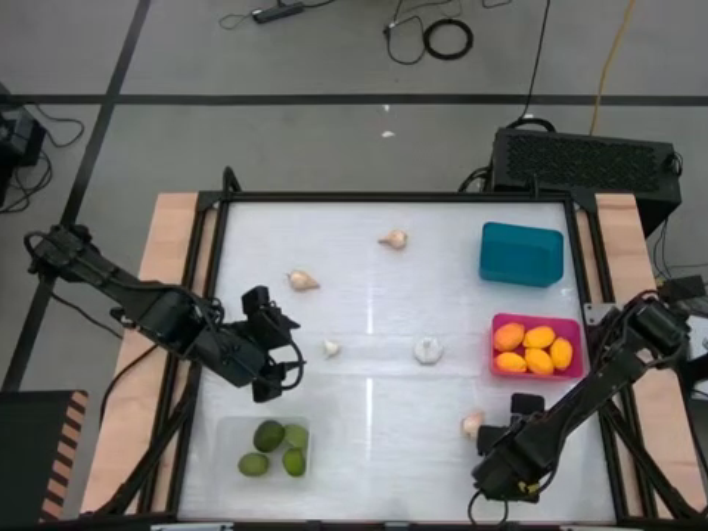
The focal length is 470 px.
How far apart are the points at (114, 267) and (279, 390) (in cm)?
28.7
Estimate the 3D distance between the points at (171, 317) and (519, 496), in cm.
64.5
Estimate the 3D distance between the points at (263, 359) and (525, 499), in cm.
51.2
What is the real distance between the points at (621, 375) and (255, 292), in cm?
54.9
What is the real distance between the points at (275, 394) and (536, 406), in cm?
47.7
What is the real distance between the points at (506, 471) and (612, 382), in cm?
22.3
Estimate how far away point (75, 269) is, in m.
0.636
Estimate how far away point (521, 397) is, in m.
0.879
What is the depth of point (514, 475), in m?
0.739
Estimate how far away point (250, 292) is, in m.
0.764
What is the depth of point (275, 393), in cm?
69.9
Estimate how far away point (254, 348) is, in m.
0.621
